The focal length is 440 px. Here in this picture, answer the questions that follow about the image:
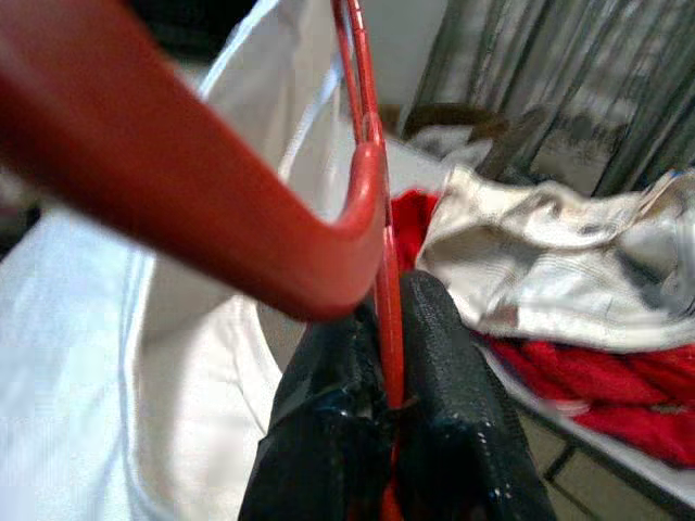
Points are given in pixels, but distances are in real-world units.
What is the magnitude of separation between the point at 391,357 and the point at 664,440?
404 millimetres

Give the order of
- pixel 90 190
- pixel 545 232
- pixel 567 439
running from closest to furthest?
pixel 90 190
pixel 567 439
pixel 545 232

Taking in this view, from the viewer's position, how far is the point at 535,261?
1.458 ft

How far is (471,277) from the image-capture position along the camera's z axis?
0.45 metres

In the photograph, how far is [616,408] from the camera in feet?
1.21

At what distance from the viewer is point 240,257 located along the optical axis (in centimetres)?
6.2

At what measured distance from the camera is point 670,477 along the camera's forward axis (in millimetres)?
344

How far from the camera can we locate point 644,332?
0.39m

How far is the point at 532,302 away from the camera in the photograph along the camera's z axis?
15.86 inches

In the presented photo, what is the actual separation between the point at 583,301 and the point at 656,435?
12.0 cm

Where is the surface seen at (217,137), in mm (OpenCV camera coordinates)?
(-18, -17, 61)

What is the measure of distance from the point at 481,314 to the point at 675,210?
25.3 centimetres

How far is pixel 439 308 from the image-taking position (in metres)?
0.07

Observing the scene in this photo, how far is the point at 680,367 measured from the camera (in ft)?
1.31

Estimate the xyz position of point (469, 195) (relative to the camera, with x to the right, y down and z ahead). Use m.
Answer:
(0.154, -0.076, 0.552)

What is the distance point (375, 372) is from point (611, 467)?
38.3 cm

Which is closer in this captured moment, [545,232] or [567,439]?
[567,439]

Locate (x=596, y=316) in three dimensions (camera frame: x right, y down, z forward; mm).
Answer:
(226, 55, 397)

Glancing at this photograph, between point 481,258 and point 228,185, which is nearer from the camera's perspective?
point 228,185

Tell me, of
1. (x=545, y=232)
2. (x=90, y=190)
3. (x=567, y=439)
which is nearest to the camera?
(x=90, y=190)

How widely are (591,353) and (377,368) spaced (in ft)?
1.31

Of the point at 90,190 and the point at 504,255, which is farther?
the point at 504,255

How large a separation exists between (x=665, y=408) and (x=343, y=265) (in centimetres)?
45.7
